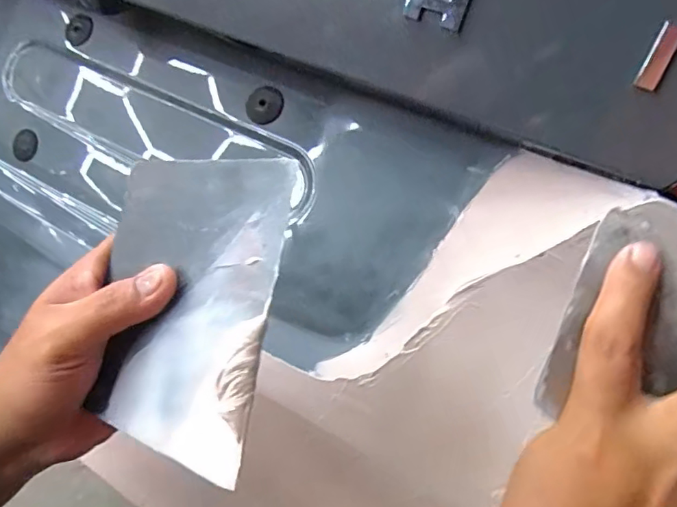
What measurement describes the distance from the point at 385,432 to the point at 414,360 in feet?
0.16

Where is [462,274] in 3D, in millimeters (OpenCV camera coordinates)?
(76, 13, 345)

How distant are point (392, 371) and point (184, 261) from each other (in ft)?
0.53

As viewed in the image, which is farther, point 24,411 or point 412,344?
point 412,344

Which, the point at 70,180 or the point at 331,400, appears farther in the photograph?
the point at 70,180

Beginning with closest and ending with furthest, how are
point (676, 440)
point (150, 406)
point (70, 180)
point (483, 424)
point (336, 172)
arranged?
point (676, 440) → point (150, 406) → point (483, 424) → point (336, 172) → point (70, 180)

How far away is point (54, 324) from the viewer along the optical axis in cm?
24.3

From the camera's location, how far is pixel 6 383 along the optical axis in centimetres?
23.7

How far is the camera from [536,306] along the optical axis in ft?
1.07

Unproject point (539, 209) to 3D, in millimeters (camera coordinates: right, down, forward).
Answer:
(117, -26, 329)

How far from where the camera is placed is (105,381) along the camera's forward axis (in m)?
0.26

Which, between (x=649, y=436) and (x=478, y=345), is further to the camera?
(x=478, y=345)

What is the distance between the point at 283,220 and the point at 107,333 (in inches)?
3.86

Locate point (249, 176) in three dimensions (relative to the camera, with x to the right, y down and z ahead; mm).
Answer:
(-42, -36, 250)

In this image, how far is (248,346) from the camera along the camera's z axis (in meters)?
0.23

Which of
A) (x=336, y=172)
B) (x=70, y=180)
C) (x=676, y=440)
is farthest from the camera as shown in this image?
(x=70, y=180)

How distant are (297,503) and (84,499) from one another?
1.42m

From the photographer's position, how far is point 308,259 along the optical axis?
15.37 inches

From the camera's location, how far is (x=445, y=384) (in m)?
0.34

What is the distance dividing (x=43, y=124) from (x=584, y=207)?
45.6 cm

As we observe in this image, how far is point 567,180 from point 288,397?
21.8cm

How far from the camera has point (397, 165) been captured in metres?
0.38

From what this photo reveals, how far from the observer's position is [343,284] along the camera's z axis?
0.38 meters
